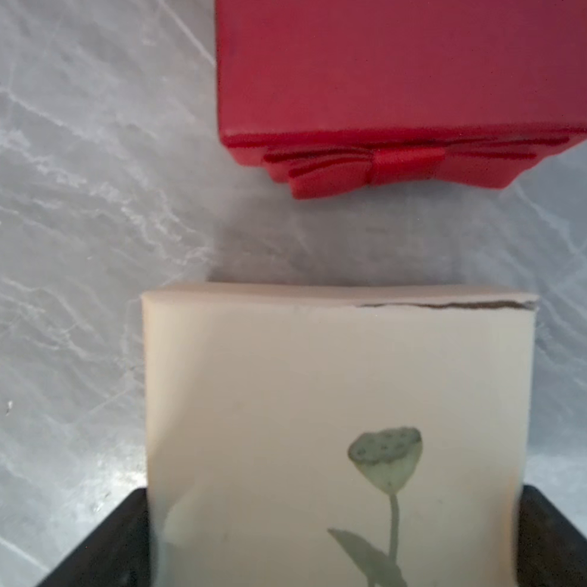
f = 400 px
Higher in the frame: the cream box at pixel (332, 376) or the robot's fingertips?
the cream box at pixel (332, 376)
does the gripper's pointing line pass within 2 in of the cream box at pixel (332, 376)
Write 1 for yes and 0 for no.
1
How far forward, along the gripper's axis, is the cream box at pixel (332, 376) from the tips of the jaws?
0.2 in
